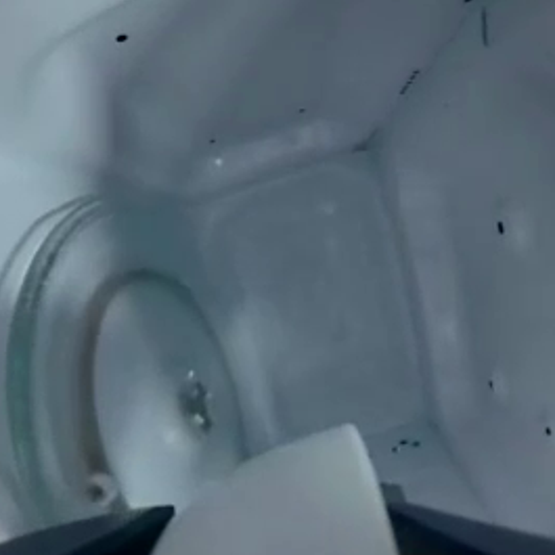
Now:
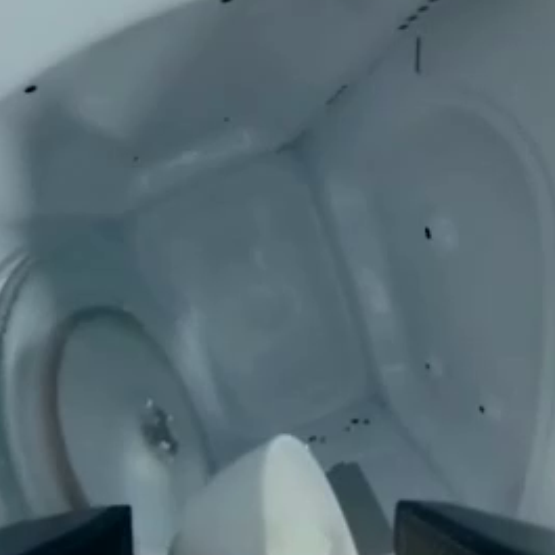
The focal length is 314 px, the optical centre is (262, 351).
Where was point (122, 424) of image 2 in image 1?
[157, 388]
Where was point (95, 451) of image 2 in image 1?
[123, 402]
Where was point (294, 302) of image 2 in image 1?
[354, 306]
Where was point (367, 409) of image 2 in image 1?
[418, 431]
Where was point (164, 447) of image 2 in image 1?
[198, 420]
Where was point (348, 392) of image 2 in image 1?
[400, 410]
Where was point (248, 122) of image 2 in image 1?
[322, 113]
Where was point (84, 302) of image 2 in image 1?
[142, 264]
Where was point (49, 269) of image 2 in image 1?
[111, 222]
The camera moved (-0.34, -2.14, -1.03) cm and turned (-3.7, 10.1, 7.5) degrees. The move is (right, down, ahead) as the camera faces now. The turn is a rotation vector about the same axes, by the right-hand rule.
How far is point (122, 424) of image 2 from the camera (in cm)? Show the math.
Match in image 1: (157, 388)
Lens distortion: too large to triangulate
Depth by eye ≈ 15.6 cm
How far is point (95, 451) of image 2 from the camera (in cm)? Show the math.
Match in image 1: (123, 402)
Lens distortion: too large to triangulate
Depth by eye ≈ 12.6 cm
